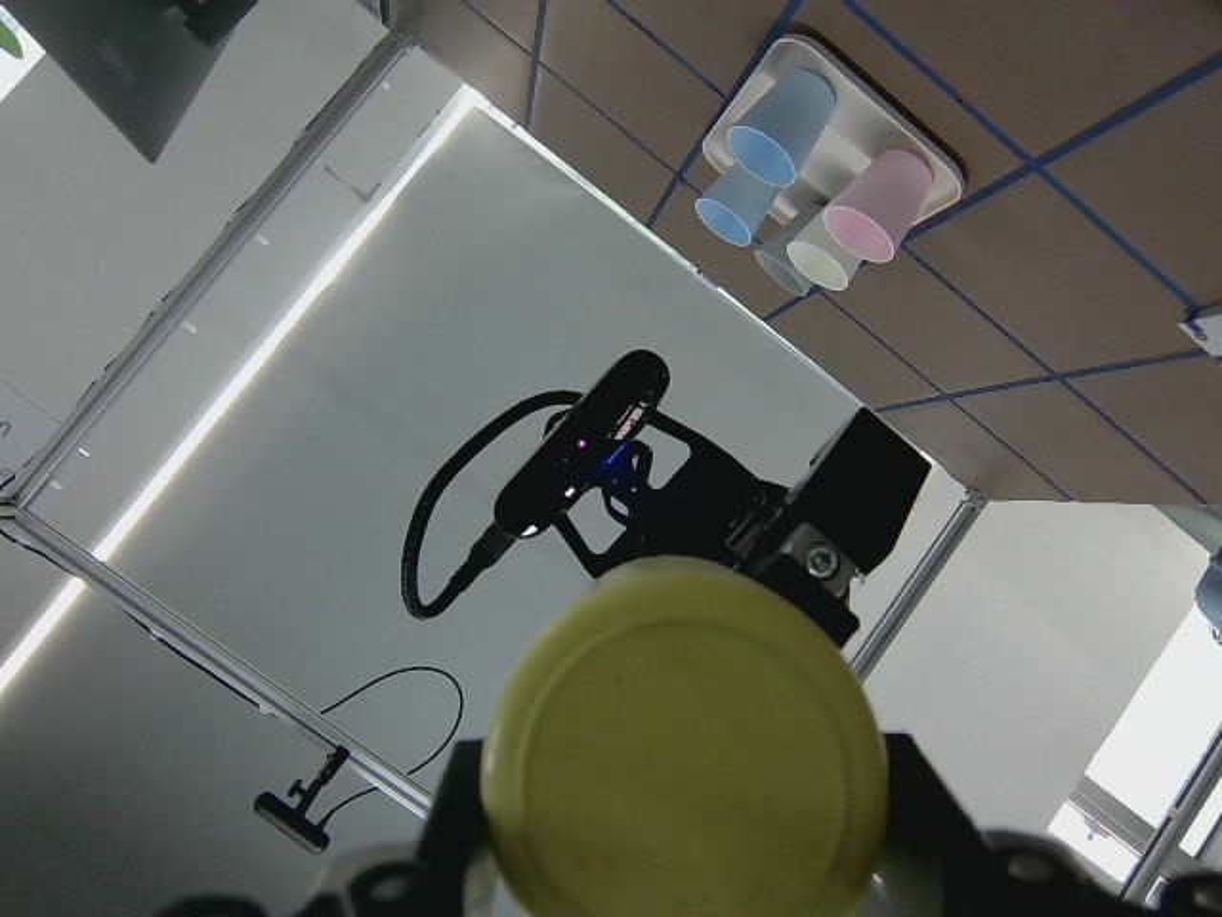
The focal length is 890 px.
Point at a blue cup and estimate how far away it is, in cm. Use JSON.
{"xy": [774, 138], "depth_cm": 79.1}
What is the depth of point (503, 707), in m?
0.132
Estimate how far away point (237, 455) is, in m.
2.409
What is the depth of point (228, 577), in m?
2.405
